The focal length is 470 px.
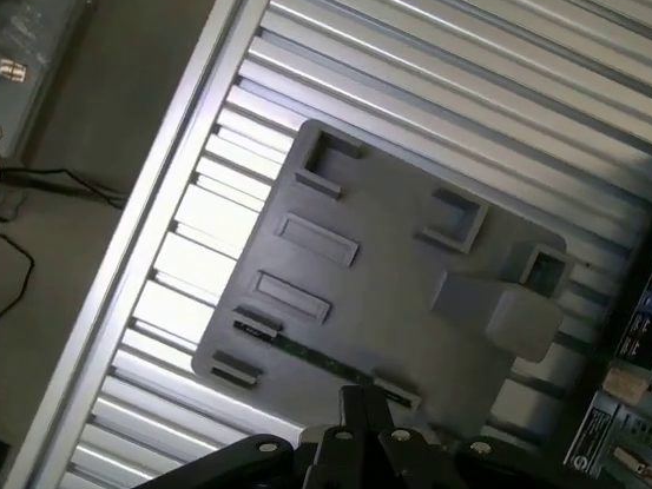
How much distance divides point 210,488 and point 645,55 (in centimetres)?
41.8

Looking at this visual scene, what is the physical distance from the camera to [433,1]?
354 mm

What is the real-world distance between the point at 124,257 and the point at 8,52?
1.012m

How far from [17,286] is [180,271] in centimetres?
109.2

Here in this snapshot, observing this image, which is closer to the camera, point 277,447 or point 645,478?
point 277,447

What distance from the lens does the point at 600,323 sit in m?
0.347

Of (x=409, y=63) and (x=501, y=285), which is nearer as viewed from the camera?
(x=501, y=285)

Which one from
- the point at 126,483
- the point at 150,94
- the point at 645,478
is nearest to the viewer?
the point at 645,478

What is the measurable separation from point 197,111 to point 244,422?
0.239m

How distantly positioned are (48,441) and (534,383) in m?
0.374

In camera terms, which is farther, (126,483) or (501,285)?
(126,483)

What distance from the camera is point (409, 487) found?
0.083 meters

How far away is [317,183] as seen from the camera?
11.93 inches

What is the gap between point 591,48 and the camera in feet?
1.152

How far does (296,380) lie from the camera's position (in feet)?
1.110

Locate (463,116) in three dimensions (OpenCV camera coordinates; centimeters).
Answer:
(10.4, -9.6, 35.0)

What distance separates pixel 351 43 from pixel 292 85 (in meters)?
0.055

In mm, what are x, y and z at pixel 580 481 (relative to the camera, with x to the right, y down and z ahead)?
(49, 45, 87)

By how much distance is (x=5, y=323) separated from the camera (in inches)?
46.71

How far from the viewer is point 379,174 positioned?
34.2 cm

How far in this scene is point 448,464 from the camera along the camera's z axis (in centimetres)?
9.1

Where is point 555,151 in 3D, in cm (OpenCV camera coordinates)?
(17.3, -7.0, 34.9)

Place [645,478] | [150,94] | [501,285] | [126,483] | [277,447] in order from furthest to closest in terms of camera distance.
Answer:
[150,94] > [126,483] > [645,478] > [501,285] > [277,447]
